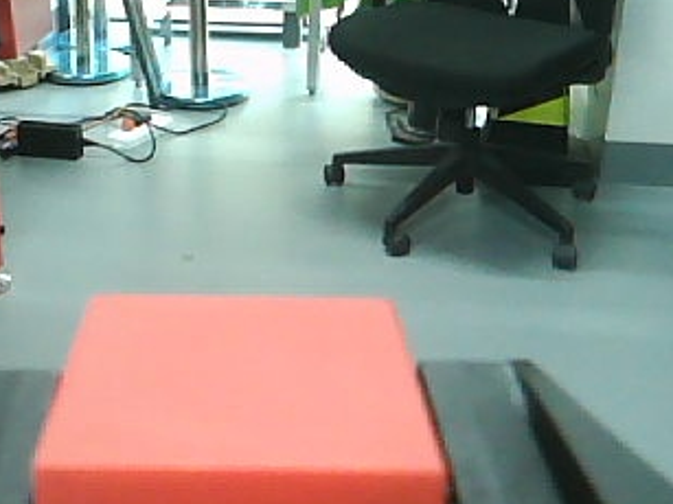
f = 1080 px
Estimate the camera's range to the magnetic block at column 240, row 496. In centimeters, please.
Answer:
8.6
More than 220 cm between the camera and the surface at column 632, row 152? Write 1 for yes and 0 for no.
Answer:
1
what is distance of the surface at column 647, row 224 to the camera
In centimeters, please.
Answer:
261.5
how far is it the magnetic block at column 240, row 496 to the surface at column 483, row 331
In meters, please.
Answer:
2.089
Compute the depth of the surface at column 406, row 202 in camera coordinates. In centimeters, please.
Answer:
243.2
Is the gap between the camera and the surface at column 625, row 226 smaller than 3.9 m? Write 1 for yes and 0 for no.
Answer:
1
